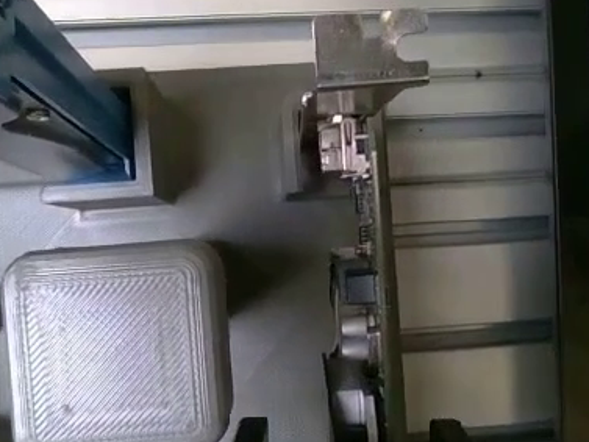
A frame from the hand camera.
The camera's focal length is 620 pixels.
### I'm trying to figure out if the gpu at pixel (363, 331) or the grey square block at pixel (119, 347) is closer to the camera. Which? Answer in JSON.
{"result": "grey square block"}

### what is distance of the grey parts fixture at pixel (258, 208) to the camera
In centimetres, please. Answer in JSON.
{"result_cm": 22.1}

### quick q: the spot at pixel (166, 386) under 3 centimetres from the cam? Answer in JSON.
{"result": false}

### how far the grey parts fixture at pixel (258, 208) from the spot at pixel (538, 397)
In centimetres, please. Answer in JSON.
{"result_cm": 12.7}

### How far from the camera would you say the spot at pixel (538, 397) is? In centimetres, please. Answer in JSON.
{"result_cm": 22.8}

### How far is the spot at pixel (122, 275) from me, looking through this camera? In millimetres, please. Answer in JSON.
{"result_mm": 80}

